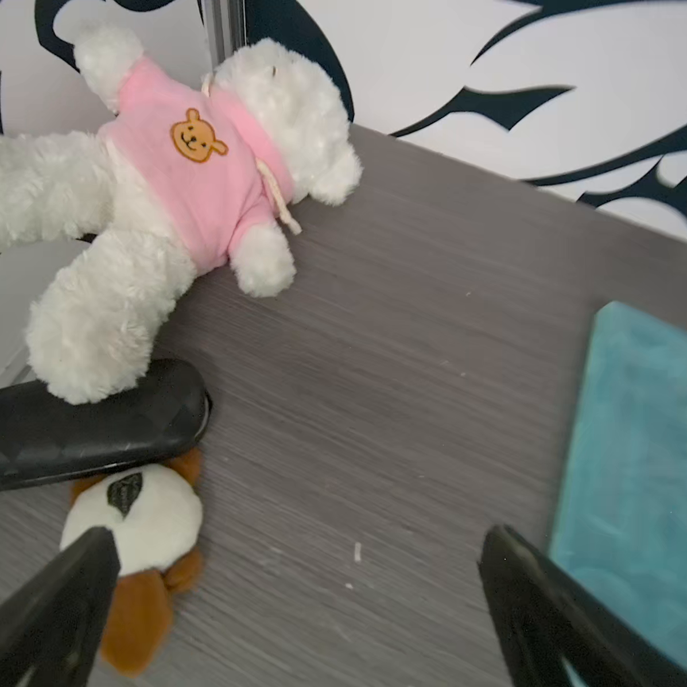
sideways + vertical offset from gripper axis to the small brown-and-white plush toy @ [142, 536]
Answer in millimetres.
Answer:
78 millimetres to the left and 96 millimetres down
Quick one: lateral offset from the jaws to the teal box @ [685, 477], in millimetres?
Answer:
281 millimetres to the right
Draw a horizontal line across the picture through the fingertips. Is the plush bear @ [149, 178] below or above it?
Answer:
above
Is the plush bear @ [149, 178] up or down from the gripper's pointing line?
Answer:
up
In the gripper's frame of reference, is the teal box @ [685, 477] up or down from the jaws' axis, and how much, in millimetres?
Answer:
119 millimetres down
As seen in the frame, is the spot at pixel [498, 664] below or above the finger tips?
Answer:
below
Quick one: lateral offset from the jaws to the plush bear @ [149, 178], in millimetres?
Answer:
91 millimetres to the left
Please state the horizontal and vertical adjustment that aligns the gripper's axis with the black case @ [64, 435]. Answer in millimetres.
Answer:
126 millimetres to the left and 58 millimetres down
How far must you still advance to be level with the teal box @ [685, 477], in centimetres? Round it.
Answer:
14 centimetres
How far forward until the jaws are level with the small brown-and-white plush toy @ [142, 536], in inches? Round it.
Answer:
3 inches
